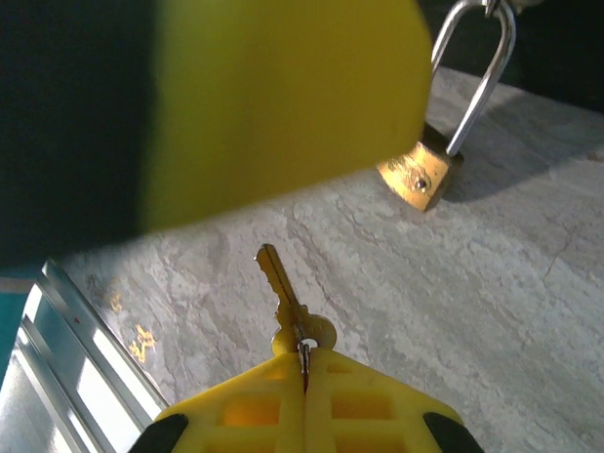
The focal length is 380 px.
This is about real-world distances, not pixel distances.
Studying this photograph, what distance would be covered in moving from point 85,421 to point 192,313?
0.096 metres

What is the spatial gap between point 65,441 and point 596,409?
0.260 metres

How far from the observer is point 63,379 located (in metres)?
0.231

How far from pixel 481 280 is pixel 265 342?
0.096 metres

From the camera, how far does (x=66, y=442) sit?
219mm

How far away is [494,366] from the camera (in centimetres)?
13.4

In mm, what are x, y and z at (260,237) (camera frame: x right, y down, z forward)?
(-21, 5, 187)

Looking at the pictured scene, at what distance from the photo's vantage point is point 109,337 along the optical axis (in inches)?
8.64

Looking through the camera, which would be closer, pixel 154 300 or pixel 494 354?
pixel 494 354

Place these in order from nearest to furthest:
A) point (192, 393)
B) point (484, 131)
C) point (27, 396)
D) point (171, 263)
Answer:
1. point (484, 131)
2. point (192, 393)
3. point (171, 263)
4. point (27, 396)

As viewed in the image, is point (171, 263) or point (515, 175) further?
point (171, 263)

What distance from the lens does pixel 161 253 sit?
214 millimetres

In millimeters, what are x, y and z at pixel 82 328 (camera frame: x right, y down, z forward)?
(-135, 63, 232)

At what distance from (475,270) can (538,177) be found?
0.135ft

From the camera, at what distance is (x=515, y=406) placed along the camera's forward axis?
0.129 metres

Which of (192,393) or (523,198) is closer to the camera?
(523,198)

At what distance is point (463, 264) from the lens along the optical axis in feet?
0.475

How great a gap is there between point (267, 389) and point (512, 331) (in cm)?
10.1

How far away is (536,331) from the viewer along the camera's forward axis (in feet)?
0.428

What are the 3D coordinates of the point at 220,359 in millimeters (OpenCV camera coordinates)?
(-40, 65, 184)

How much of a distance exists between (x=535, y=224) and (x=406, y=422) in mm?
107

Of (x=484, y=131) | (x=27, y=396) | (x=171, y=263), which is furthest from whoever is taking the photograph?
(x=27, y=396)

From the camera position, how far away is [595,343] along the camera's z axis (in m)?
0.123
